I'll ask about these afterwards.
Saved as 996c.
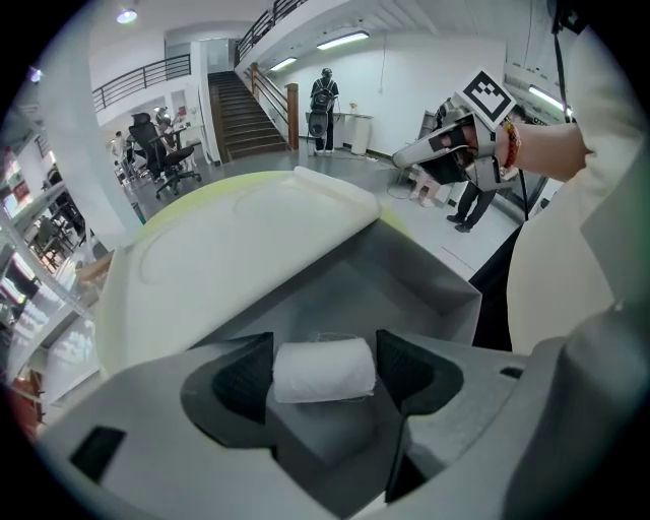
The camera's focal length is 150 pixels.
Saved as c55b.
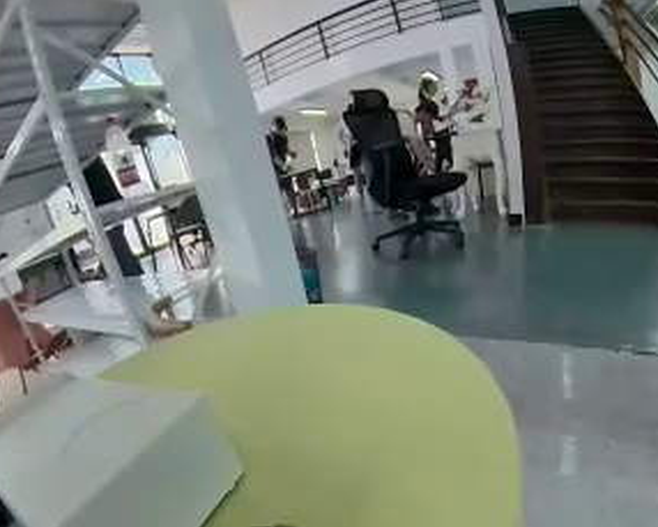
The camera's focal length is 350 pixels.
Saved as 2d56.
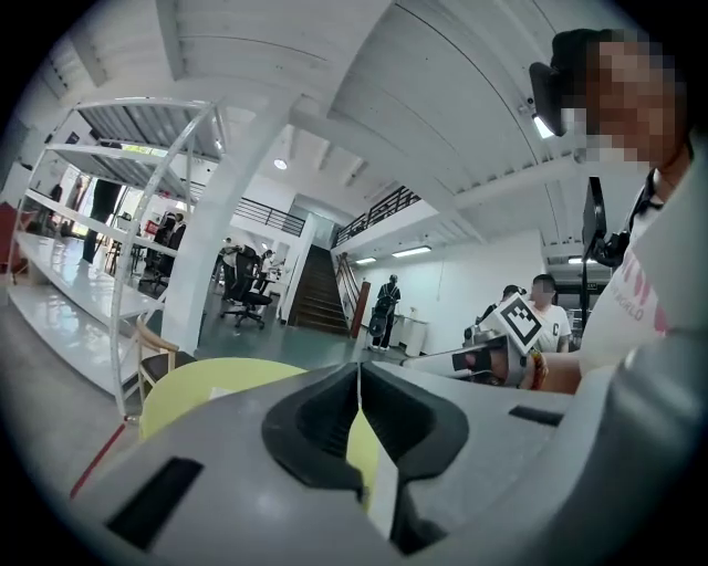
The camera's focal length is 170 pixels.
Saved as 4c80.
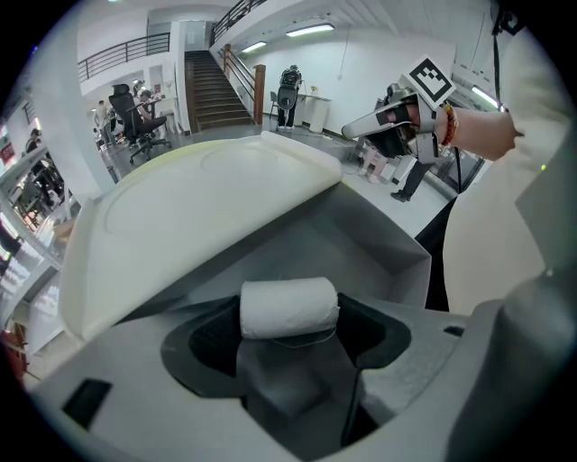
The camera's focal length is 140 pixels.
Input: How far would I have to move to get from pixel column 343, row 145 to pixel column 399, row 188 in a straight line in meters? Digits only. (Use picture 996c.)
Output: 1.82
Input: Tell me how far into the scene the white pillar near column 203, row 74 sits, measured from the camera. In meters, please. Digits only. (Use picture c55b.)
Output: 1.16
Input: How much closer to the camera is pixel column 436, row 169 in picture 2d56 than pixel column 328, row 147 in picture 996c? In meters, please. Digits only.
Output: 0.74
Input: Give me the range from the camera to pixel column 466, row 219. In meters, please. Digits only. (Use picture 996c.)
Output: 1.62
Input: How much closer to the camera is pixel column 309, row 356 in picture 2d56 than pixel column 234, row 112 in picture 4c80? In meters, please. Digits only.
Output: 0.52
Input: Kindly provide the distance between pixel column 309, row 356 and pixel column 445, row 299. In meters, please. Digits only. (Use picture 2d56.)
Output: 2.74
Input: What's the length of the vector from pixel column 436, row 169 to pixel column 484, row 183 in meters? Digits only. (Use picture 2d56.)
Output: 0.67
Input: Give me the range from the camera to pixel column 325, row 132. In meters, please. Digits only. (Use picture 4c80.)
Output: 2.66
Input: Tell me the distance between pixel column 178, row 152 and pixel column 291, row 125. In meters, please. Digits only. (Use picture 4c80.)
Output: 2.96
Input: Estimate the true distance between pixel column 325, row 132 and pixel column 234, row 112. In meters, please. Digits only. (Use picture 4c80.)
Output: 2.11
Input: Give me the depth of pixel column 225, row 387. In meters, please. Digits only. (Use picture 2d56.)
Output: 0.35
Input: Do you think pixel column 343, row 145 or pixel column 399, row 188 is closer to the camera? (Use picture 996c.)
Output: pixel column 399, row 188
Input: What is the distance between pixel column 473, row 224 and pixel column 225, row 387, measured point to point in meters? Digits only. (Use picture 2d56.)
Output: 3.22
